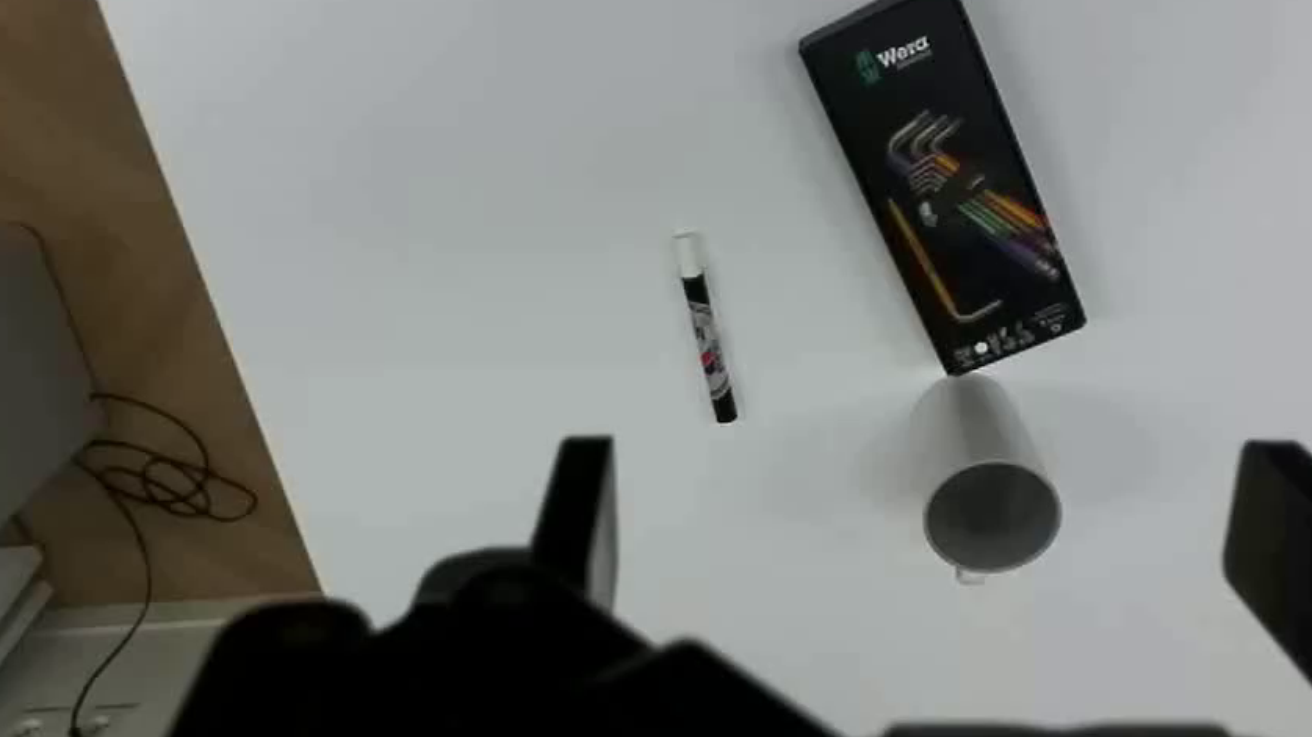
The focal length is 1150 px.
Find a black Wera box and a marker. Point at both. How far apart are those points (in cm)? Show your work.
Black Wera box: at (893, 60), depth ≈ 68.4 cm
Marker: at (684, 240), depth ≈ 78.0 cm
Offset across the image ≈ 16.0 cm
Depth offset = 78.0 - 68.4 = 9.6 cm
Straight-line distance = sqrt(offset across the image^2 + depth offset^2) = sqrt(16.0^2 + 9.6^2) = 18.7 cm
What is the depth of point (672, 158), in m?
0.756
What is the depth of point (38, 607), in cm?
188.4
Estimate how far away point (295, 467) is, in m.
0.884
